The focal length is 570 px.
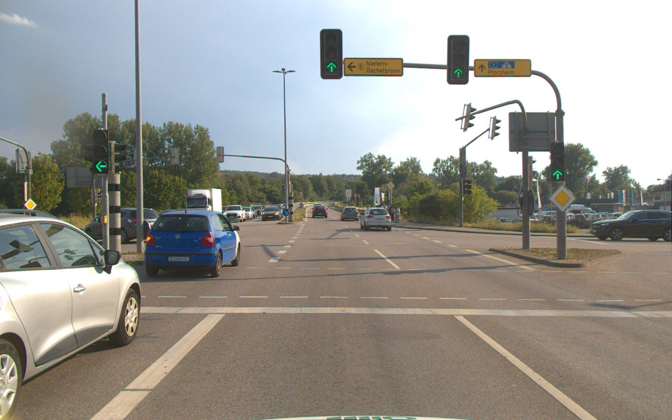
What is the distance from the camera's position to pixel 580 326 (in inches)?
298

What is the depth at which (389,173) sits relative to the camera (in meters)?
54.5

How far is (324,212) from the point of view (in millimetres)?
65284

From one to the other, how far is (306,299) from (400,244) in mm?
14589

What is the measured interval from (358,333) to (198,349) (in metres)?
1.90

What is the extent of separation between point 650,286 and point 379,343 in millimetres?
7741

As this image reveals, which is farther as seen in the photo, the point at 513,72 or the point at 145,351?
the point at 513,72

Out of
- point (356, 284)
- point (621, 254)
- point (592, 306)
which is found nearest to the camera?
point (592, 306)

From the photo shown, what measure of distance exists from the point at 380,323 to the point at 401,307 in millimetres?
1333

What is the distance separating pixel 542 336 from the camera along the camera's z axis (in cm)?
696

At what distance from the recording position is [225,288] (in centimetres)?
1086

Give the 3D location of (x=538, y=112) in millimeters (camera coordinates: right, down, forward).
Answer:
(7445, -3399, 21317)

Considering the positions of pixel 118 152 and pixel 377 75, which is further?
pixel 377 75

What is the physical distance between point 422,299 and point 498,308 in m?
1.39

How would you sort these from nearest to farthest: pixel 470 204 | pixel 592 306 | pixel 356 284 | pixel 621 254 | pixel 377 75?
pixel 592 306 → pixel 356 284 → pixel 377 75 → pixel 621 254 → pixel 470 204

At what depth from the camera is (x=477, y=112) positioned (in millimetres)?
25888

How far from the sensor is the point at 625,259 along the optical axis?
18280 mm

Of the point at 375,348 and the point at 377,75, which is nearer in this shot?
the point at 375,348

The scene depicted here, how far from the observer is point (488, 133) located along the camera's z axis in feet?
111

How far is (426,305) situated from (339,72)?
890cm

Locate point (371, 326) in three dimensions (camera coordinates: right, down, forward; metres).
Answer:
(0.39, 1.48, 7.38)

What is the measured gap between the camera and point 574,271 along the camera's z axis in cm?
1433

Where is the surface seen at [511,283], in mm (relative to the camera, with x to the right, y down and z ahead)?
(3594, 1547, 11925)
